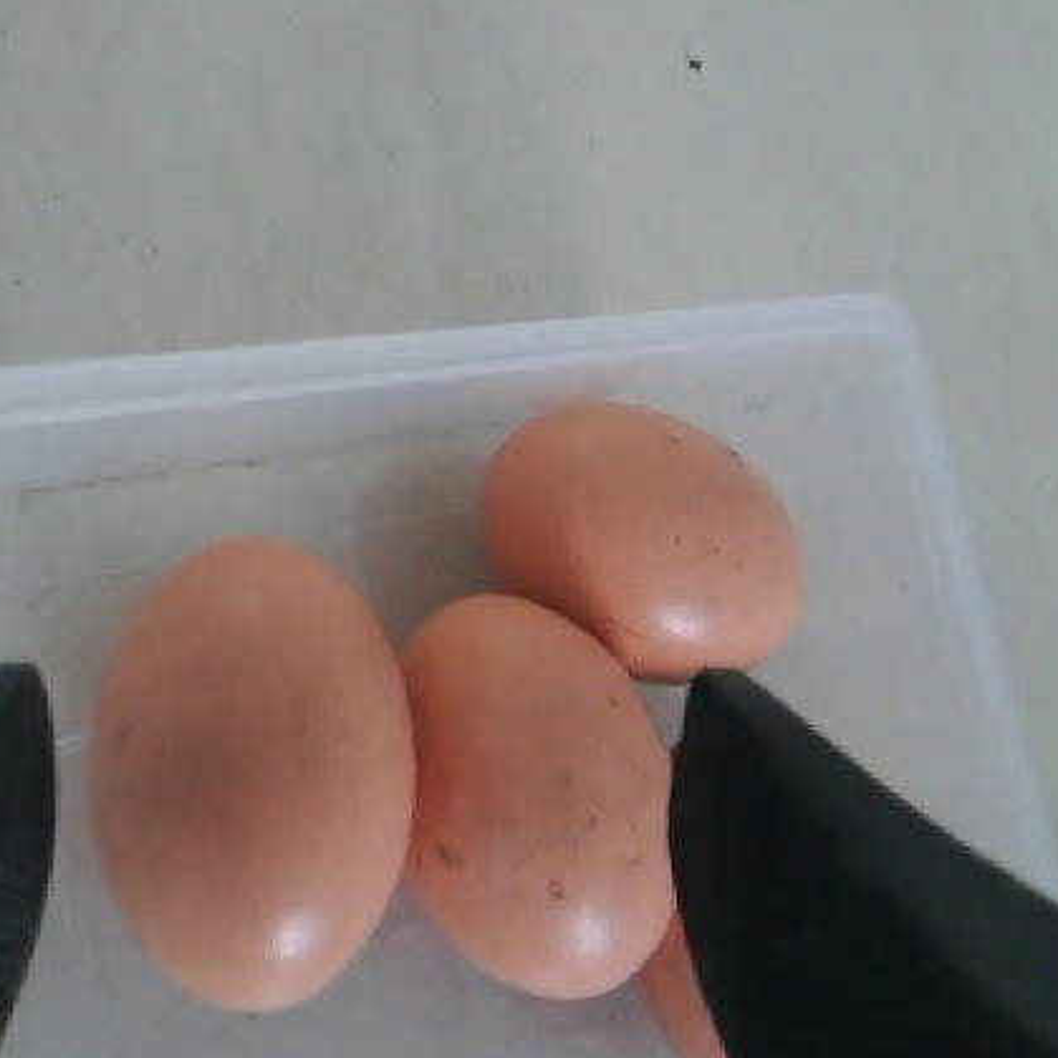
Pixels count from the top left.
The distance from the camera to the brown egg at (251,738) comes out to 14.5 cm.
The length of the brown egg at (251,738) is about 5.5 cm.
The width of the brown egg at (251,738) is 3.9 cm.
